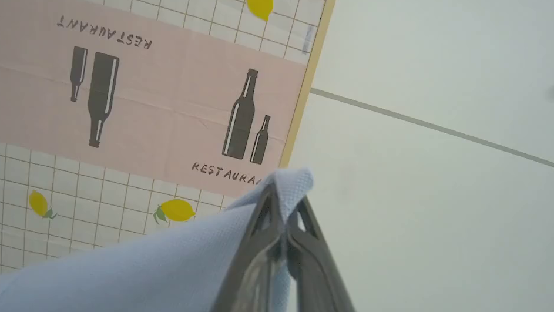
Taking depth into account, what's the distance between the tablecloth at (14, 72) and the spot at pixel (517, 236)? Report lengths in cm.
In the real scene, the tablecloth at (14, 72) and the spot at pixel (517, 236) are separated by 139.6 centimetres, point to point.

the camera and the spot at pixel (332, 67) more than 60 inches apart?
No

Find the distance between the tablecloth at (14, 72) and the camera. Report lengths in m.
Measured from the camera, the tablecloth at (14, 72) is 0.544 metres away.

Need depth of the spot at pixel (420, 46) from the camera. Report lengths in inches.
Seen from the camera, the spot at pixel (420, 46) lies at a depth of 28.8 inches.

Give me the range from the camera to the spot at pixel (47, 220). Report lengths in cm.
Along the camera's viewing axis, the spot at pixel (47, 220) is 60.1 centimetres out.

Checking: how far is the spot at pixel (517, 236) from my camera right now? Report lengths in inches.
Measured from the camera, the spot at pixel (517, 236) is 35.9 inches away.

